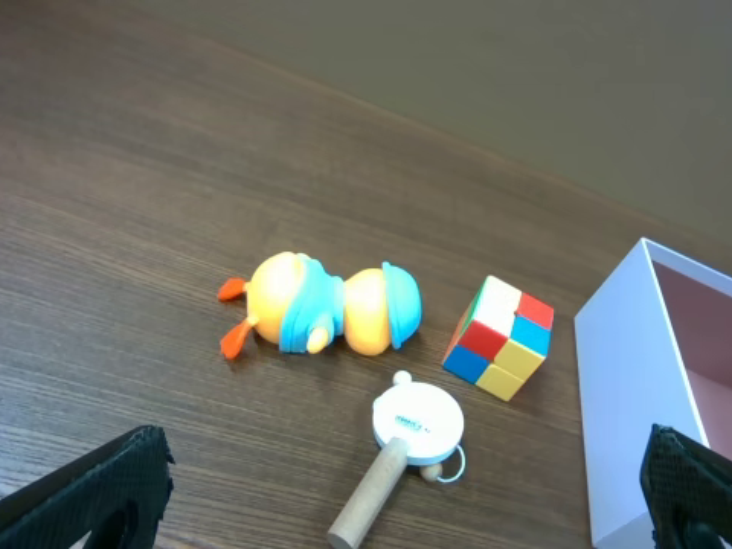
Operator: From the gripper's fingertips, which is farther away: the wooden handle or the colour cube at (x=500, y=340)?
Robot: The colour cube.
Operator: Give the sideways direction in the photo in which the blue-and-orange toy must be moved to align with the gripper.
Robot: Right.
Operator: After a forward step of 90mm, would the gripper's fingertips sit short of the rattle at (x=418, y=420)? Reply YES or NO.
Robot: YES.
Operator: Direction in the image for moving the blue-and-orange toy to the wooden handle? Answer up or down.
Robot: Down.
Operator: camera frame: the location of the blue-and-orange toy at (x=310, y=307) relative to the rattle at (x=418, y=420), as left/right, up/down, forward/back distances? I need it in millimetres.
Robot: 59mm to the left, 62mm up, 0mm back.
